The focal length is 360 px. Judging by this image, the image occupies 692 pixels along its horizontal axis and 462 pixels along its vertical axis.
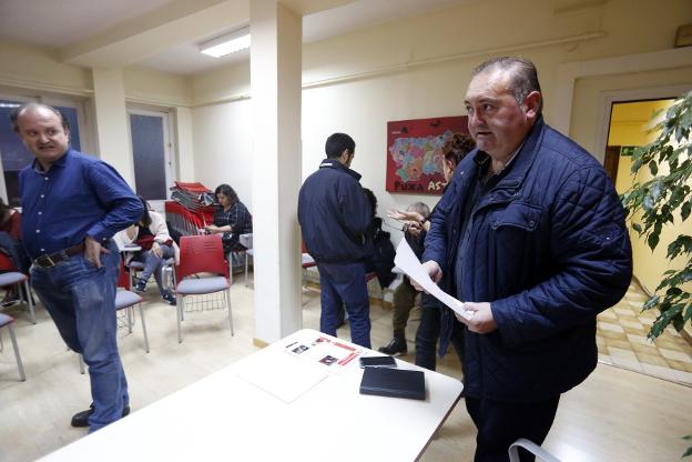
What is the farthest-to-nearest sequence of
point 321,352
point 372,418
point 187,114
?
1. point 187,114
2. point 321,352
3. point 372,418

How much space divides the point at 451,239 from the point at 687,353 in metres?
2.98

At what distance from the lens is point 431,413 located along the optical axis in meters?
0.99

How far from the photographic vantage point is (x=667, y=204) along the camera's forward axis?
1.49 metres

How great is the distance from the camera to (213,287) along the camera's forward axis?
2.93 m

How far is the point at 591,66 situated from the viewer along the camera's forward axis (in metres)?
2.61

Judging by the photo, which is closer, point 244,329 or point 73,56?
point 244,329

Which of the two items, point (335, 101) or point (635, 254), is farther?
point (635, 254)

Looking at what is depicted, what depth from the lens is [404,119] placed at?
11.5 feet

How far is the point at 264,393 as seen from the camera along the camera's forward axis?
1071mm

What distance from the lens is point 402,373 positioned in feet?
3.79

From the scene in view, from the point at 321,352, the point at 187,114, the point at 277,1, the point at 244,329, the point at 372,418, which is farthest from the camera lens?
the point at 187,114

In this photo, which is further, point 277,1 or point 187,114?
point 187,114

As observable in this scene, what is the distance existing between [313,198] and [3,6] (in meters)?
3.40

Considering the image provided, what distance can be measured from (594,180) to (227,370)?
1182 millimetres

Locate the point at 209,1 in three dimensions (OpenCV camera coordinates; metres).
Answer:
(-1.04, -1.74, 2.70)

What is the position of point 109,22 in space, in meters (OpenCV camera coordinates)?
(-2.31, -2.03, 3.47)

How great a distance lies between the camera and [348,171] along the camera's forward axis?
224 cm

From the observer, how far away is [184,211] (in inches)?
190

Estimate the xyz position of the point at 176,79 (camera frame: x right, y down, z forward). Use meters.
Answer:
(-2.57, -2.30, 5.40)

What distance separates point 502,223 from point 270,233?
2.02 m

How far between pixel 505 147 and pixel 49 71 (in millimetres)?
5332

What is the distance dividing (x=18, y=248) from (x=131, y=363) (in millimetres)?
1891
